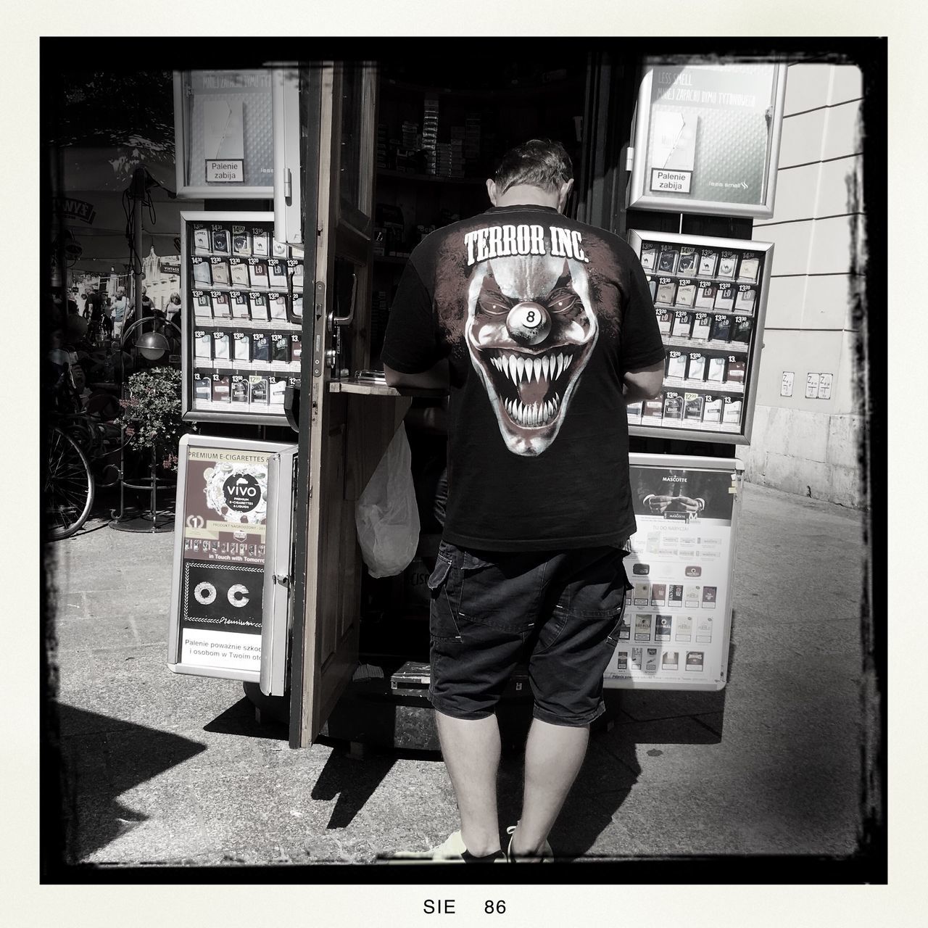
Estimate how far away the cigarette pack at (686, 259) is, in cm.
322.3
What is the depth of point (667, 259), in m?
3.219
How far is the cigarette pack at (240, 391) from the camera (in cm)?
345.1
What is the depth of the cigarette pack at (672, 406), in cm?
333.6
